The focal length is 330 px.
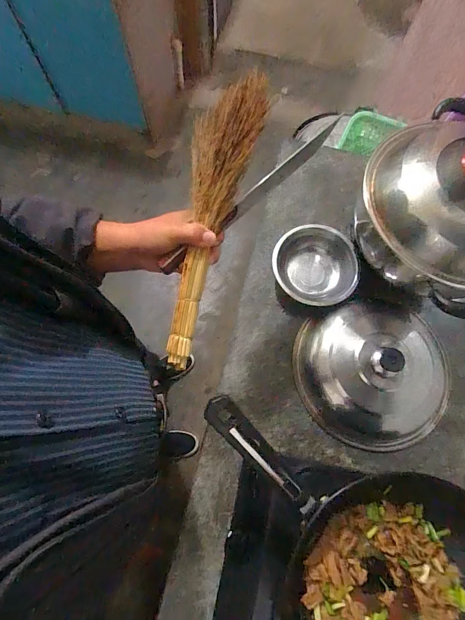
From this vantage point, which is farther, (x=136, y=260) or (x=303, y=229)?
(x=303, y=229)

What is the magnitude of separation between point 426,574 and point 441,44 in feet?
5.611

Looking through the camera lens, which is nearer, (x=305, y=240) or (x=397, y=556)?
(x=397, y=556)

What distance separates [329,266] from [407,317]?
0.186 m

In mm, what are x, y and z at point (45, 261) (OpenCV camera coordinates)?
(-150, -39, 266)

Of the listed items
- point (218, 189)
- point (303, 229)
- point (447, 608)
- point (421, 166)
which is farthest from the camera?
point (303, 229)

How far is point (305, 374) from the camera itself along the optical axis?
67.4 centimetres

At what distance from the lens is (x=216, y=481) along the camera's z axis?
24.22 inches

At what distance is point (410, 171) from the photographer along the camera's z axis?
577mm

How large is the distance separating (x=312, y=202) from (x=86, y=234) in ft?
1.868

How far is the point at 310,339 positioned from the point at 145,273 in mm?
866

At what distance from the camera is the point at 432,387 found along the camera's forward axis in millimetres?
612

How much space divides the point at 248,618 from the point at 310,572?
0.169m

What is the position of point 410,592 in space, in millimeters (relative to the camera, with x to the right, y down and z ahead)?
(244, 386, 454)

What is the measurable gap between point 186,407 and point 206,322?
1.206 feet

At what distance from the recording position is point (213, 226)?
0.396 meters

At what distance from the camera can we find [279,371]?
2.230ft

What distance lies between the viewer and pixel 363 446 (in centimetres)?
63.4

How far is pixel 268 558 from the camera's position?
21.79 inches

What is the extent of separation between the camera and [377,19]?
211.8 cm

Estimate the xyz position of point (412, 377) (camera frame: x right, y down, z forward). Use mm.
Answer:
(332, 125, 612)

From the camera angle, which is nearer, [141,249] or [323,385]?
[141,249]

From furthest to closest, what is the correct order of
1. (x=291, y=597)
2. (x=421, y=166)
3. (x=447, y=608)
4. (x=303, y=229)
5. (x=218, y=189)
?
(x=303, y=229) > (x=421, y=166) > (x=291, y=597) > (x=447, y=608) > (x=218, y=189)
